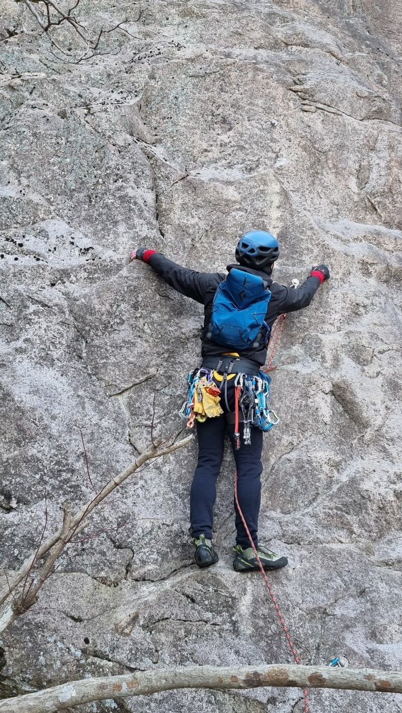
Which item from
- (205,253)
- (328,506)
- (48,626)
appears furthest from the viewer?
(205,253)

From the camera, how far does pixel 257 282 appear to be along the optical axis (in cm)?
506

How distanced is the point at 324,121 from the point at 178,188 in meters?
1.89

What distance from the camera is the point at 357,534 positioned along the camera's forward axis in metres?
5.09

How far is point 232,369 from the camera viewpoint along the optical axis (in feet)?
16.6

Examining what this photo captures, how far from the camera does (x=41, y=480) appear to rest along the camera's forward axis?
4897 mm

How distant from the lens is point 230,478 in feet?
17.1

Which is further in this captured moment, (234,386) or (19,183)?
(19,183)

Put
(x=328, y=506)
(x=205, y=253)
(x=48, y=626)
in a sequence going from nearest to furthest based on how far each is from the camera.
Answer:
(x=48, y=626), (x=328, y=506), (x=205, y=253)

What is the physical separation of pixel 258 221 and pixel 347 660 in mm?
3689

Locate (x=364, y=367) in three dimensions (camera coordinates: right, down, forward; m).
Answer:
(1.38, 0.09, 5.83)

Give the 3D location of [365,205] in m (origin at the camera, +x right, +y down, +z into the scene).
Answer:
(1.64, -1.50, 6.80)

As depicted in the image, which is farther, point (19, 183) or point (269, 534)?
point (19, 183)

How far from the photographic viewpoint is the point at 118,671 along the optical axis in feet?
13.9

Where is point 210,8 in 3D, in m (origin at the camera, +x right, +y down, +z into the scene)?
(0.10, -3.90, 7.63)

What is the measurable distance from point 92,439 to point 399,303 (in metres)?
3.07

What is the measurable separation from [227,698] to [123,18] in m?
6.63

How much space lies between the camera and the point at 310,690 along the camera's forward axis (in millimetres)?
4196

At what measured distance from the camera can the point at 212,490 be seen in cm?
491

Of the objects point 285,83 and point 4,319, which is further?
point 285,83

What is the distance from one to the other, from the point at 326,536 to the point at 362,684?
7.04 feet

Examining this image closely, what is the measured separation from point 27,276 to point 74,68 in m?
2.55

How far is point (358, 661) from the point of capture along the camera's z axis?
4.37 metres
